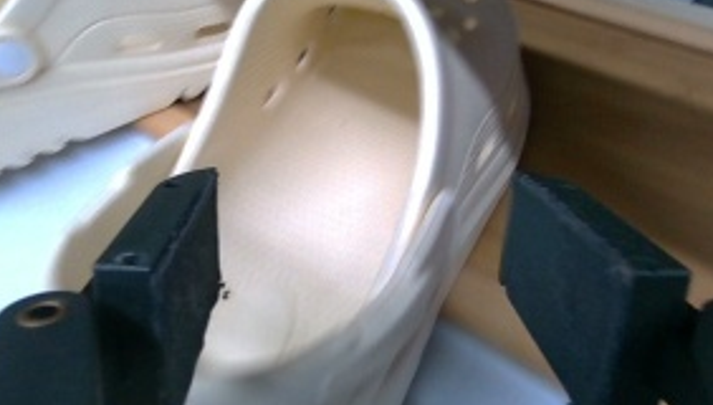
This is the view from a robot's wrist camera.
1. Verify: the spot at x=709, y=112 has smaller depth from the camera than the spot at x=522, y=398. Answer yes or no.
No.
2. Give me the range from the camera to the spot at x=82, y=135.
251 millimetres.
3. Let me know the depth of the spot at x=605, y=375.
77 millimetres.
